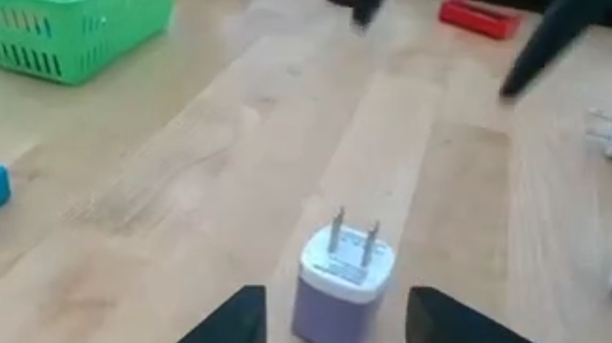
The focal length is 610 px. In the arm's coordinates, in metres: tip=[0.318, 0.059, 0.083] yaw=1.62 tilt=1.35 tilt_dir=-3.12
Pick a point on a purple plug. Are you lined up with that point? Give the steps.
Purple plug: pixel (342, 280)
Going straight down, the gripper lands: below the image
Error right in the image: about 0.016 m
Error up in the image: about 0.071 m
Image right, in the arm's axes = (cos(yaw), sin(yaw)) = (cos(1.62), sin(1.62)) = (-0.049, 0.999)
Image up, in the arm's axes = (-sin(yaw), cos(yaw)) = (-0.999, -0.049)
Move = error right * image right + error up * image up = 0.016 * (-0.049, 0.999) + 0.071 * (-0.999, -0.049) = (-0.072, 0.013) m
New position = tip + move = (0.318, 0.059) + (-0.072, 0.013) = (0.246, 0.072) m
Length of the move = sqrt((-0.072)^2 + 0.013^2) = 0.073 m
Lined up (within 0.02 m)? 0.073 >= 0.02, so no
